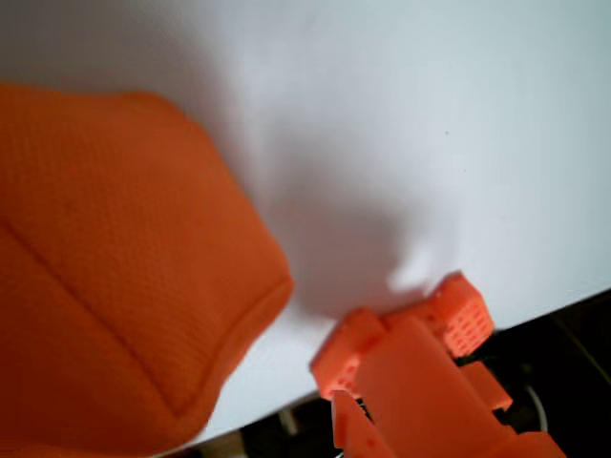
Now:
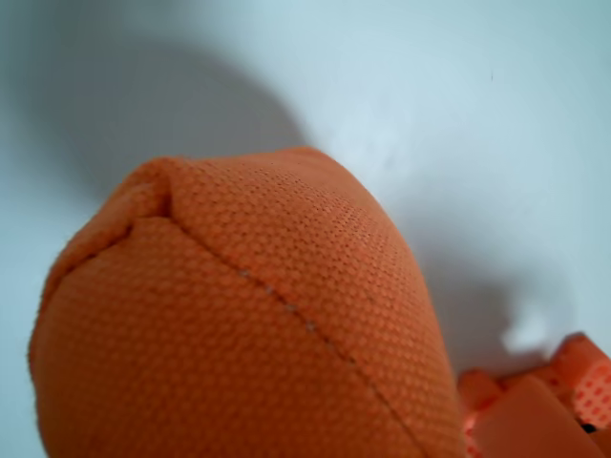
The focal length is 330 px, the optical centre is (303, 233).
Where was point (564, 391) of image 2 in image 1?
[439, 327]
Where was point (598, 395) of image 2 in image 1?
[464, 328]
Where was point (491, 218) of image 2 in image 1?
[406, 144]
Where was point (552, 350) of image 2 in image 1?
[431, 287]
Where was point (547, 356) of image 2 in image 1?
[426, 293]
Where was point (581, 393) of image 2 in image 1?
[452, 327]
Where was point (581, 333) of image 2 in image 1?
[459, 272]
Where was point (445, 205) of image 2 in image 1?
[360, 120]
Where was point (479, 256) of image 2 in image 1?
[385, 189]
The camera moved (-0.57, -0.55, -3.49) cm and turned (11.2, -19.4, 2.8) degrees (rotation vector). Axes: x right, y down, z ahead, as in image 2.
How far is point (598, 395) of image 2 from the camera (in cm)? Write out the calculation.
Same point in image 1: (464, 328)
Lens distortion: too large to triangulate
Depth: about 15.8 cm
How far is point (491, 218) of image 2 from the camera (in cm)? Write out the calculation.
Same point in image 1: (406, 144)
Lens distortion: small
Without the rotation = (406, 144) rotated by (-11.2, 19.4, -2.8) degrees = (538, 193)
Shift in x = 538 - 491 = 47 px
Pixels from centre = 538 - 303 = 235 px
Depth = (focal length * move right - pixels from centre * move ahead) / shift = (330 * (-0.57) - 235 * (-3.49)) / 47 = (-188.1 - (-820.15)) / 47 = 632.05 / 47 = 13.4 cm
